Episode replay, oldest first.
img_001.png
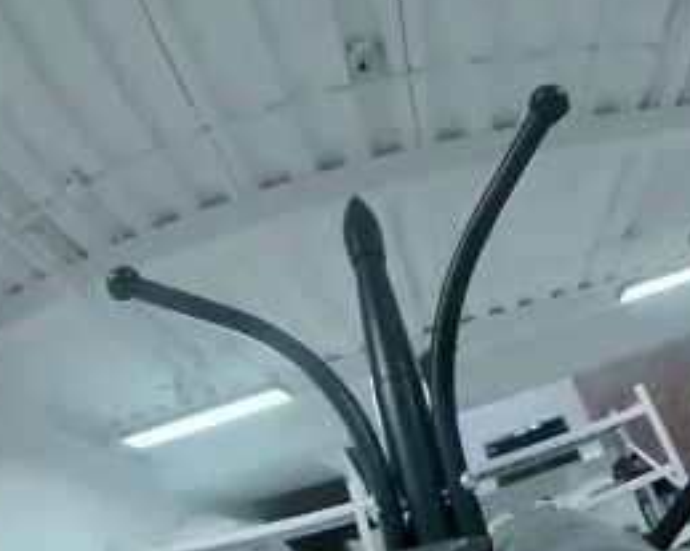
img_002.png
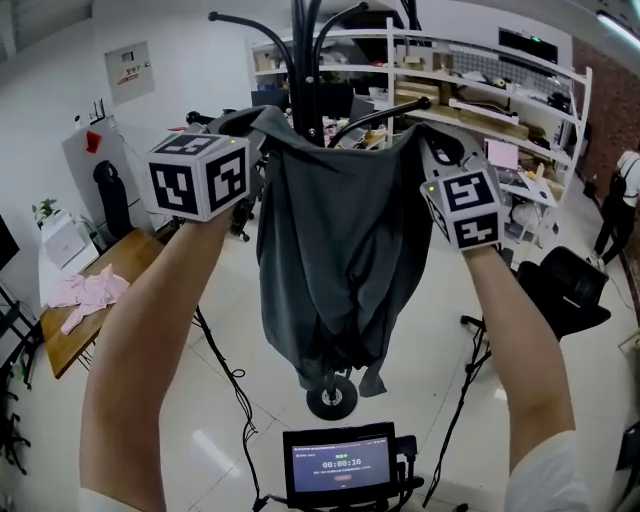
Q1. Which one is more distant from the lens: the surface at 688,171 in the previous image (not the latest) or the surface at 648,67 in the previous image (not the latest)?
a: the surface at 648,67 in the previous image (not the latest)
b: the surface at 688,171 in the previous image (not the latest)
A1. b: the surface at 688,171 in the previous image (not the latest)

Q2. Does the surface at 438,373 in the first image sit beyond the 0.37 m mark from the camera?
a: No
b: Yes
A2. a: No

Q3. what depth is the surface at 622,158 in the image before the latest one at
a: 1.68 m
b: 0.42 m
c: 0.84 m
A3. a: 1.68 m

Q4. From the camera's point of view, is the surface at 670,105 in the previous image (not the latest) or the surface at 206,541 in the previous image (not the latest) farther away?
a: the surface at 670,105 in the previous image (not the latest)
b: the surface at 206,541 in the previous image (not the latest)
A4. b: the surface at 206,541 in the previous image (not the latest)

